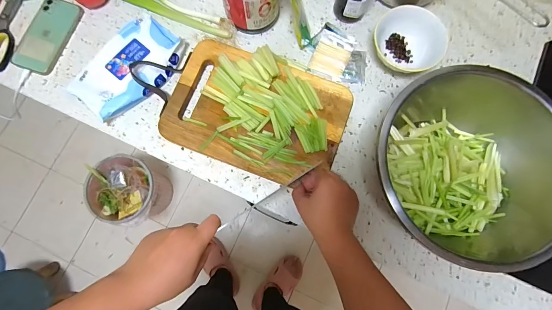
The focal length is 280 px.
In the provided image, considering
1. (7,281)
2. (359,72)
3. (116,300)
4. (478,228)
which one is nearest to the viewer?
(116,300)

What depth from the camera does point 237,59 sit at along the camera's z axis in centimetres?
49.9

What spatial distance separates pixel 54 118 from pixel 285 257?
1.237 meters

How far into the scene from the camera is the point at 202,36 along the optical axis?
0.538 metres

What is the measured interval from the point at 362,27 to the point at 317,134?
24.3 centimetres

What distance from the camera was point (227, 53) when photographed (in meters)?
0.503

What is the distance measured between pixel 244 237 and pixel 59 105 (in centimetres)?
88.9

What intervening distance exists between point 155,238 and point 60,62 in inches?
16.73

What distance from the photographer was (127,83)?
0.494 metres

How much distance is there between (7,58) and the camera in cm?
52.6

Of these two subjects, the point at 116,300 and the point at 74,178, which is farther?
the point at 74,178

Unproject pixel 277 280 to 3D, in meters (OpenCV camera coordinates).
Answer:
(0.008, 0.524, 1.183)

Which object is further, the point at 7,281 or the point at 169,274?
the point at 7,281

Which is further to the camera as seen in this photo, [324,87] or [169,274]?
[324,87]

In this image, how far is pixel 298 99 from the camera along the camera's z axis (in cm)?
48.4

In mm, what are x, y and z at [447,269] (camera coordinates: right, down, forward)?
(280, 187, 461)

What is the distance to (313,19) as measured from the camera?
54.8cm

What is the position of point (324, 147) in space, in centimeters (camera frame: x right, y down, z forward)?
(8.2, -1.2, 47.4)

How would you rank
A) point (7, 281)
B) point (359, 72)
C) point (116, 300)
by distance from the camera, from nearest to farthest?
point (116, 300), point (359, 72), point (7, 281)

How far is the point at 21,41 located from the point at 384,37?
0.682 metres

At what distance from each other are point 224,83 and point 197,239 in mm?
275

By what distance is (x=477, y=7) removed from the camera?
1.830 ft

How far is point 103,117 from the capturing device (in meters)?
0.482
